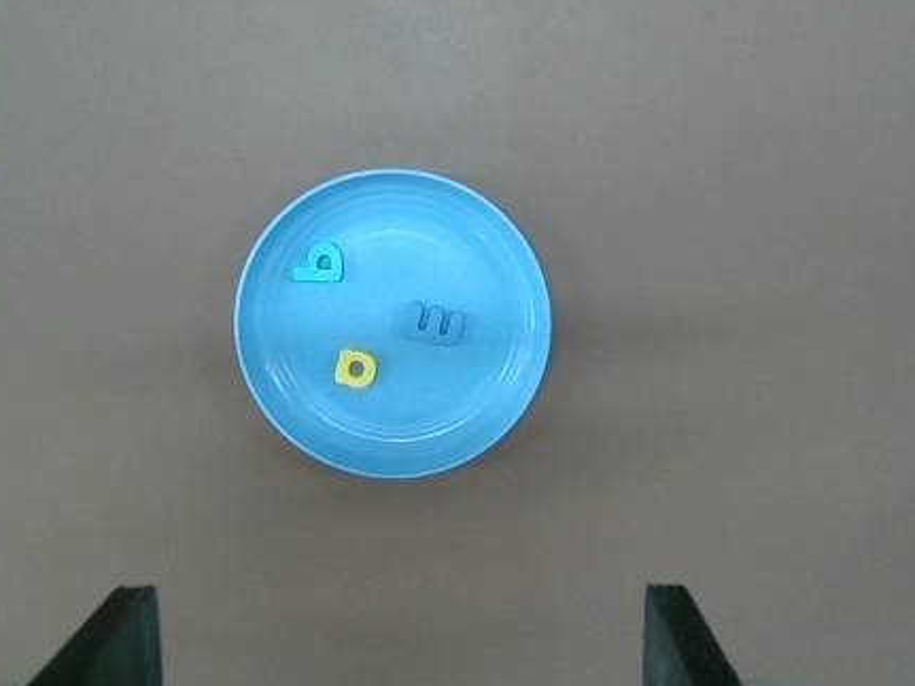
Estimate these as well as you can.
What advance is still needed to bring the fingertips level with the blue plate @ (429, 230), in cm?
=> ~36.7 centimetres.
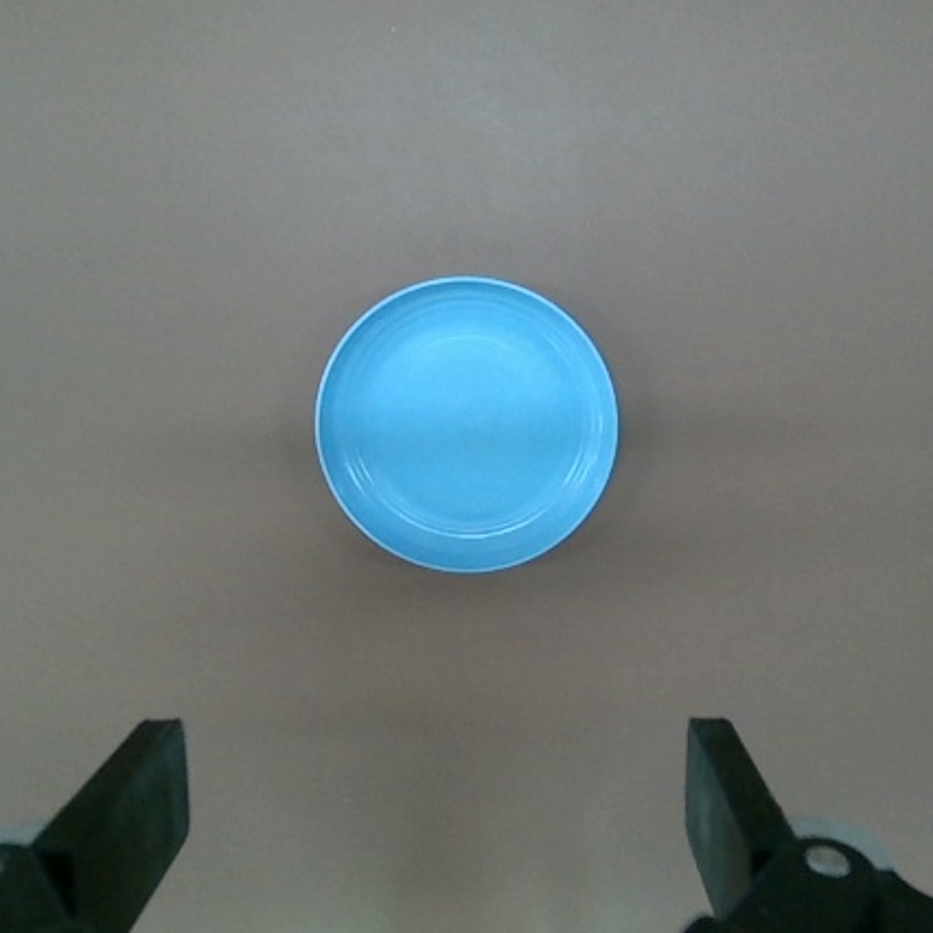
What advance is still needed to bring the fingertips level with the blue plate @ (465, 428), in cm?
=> ~41.2 centimetres.
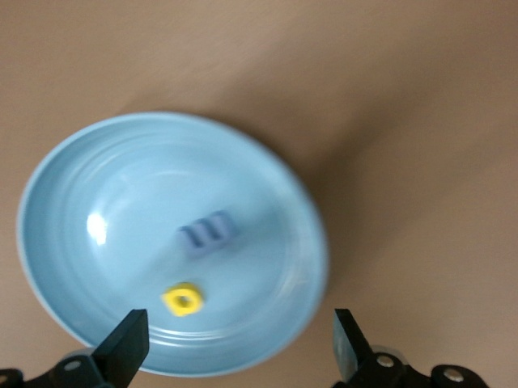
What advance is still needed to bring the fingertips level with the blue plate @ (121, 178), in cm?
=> ~4.4 centimetres.
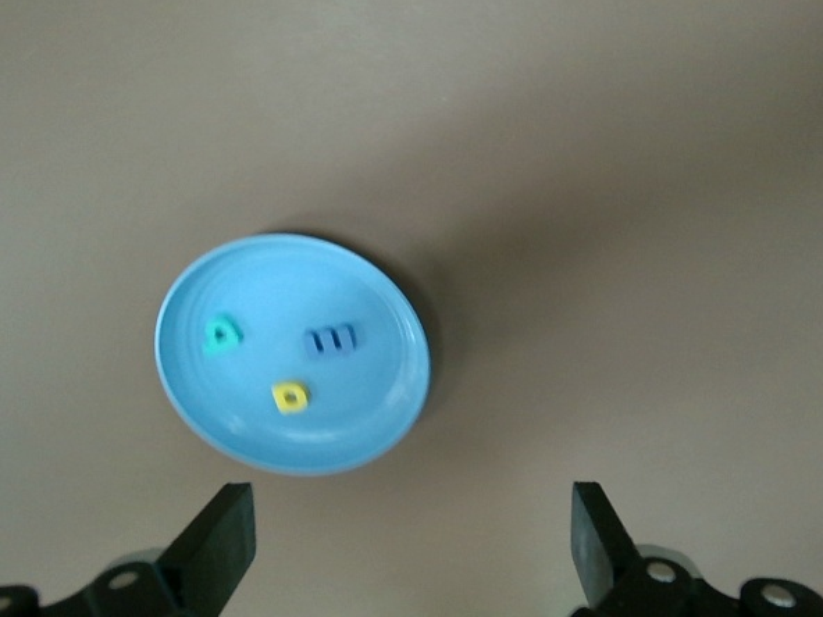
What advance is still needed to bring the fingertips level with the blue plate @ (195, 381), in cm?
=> ~24.2 centimetres.
